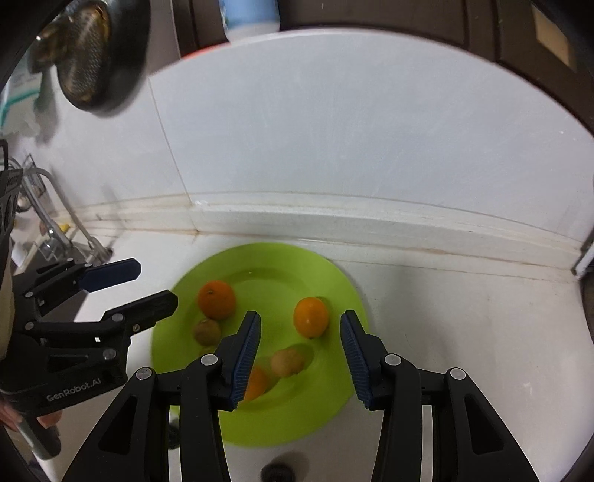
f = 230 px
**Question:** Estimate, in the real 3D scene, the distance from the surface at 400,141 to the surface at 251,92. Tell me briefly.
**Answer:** They're about 150 mm apart.

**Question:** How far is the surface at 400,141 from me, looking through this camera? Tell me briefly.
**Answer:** It's 186 mm away.

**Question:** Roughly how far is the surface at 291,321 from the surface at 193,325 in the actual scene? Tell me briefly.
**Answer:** The distance is about 103 mm.

